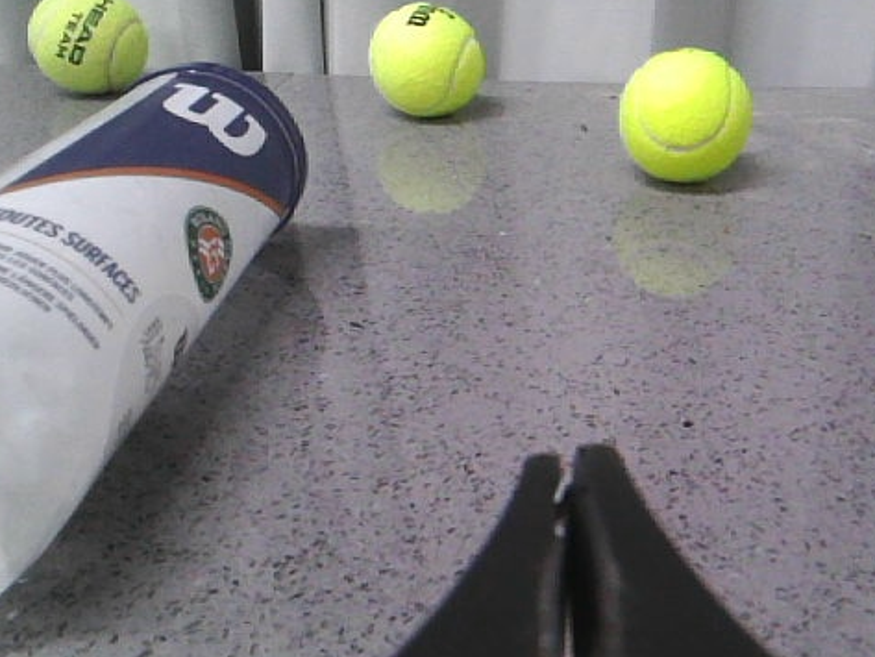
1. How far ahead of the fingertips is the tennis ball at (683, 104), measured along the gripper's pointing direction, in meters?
Roughly 0.339m
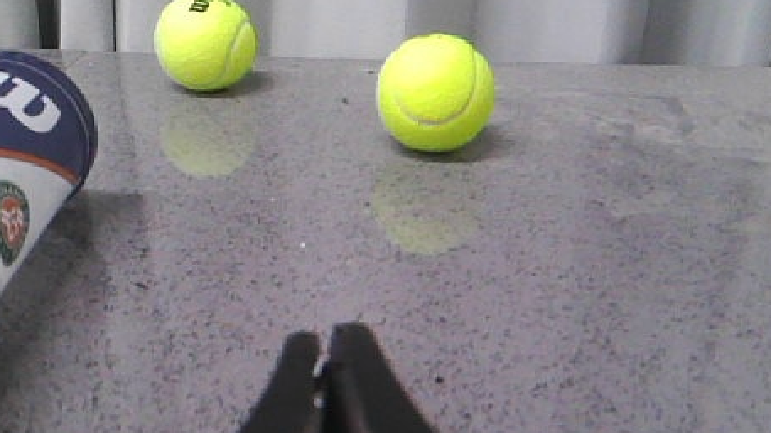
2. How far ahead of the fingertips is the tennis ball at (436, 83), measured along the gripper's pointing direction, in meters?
Roughly 0.337m
